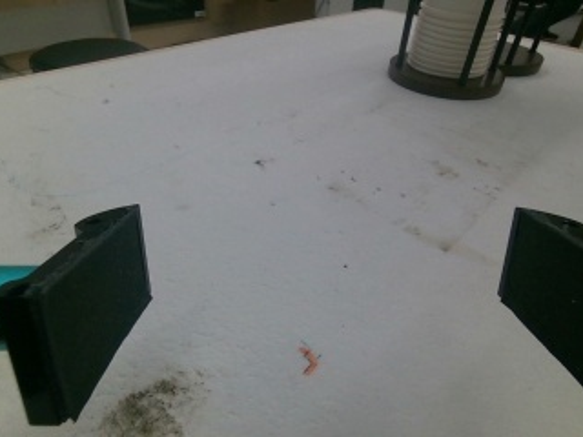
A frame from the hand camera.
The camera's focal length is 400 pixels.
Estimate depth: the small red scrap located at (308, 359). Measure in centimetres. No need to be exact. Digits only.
14

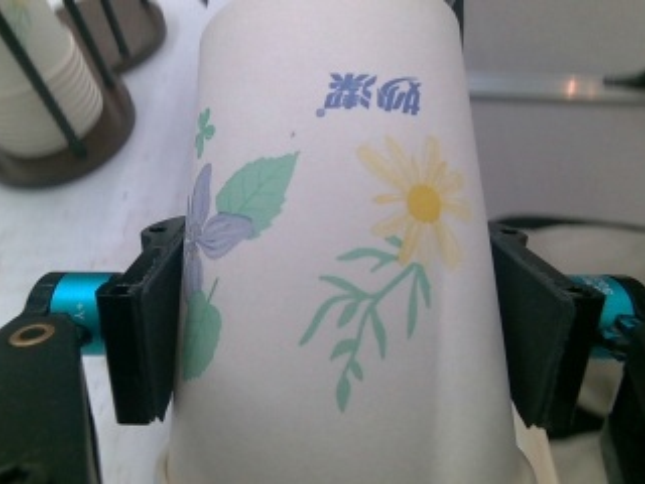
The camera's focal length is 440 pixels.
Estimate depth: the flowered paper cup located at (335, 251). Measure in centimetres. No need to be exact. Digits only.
7

